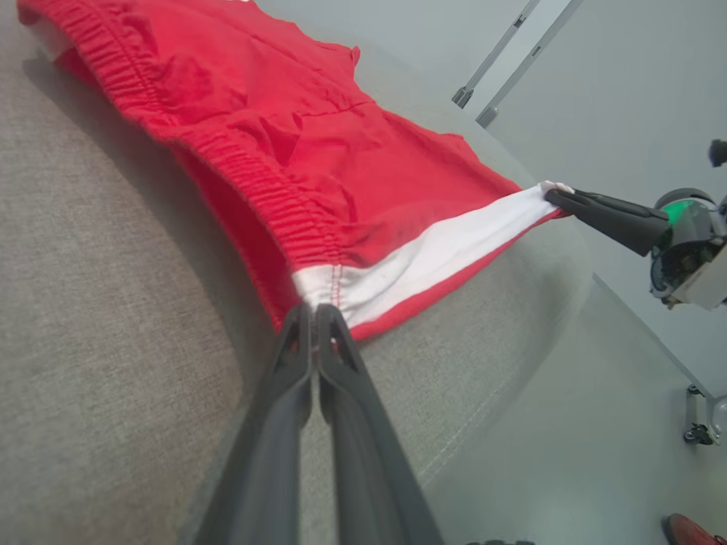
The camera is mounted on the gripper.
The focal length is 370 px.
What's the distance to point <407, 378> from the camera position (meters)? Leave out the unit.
0.203
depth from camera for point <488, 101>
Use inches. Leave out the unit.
50.8
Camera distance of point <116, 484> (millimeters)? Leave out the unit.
98
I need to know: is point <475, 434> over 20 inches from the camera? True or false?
false
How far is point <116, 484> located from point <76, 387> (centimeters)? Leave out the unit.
3.2
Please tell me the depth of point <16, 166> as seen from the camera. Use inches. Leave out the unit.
5.1
